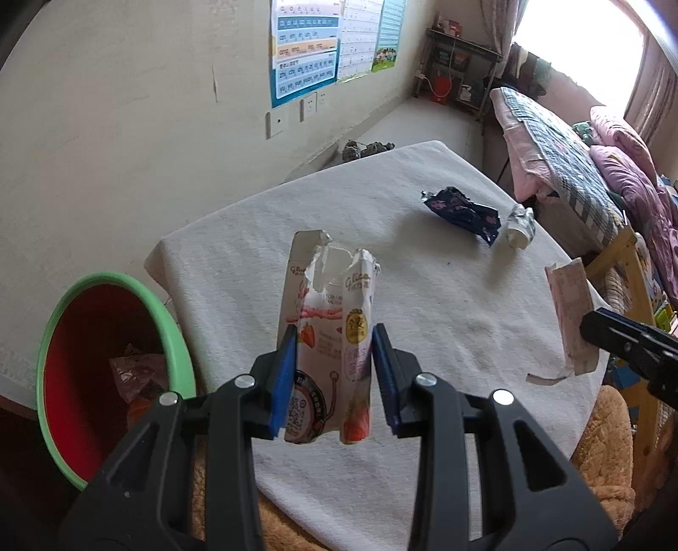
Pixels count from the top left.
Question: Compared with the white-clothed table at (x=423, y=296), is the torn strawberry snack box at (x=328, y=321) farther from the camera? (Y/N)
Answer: N

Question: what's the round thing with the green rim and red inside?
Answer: a trash bin

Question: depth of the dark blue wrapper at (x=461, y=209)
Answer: 304 mm

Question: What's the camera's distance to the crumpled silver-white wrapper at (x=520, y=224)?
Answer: 295 mm

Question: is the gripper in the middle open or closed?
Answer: it's partly closed, with its fingers around a package.

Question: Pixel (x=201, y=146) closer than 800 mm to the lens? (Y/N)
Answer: Y

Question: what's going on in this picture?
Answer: a robot gripper is holding up a torn snack package over a table with a pale cloth, with scattered wrappers, a trash bin and a bed around it.

